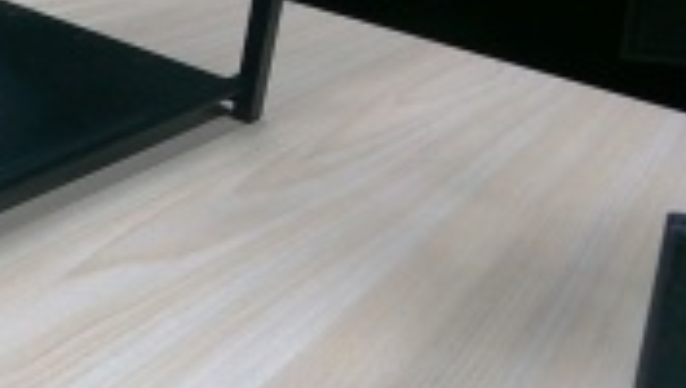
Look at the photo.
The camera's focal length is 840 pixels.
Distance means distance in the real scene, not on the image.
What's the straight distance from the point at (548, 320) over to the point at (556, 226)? about 2.9 inches
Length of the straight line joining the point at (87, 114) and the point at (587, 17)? about 33.7 inches
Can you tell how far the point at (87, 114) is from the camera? about 13.5 inches
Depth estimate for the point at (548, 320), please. about 11.6 inches
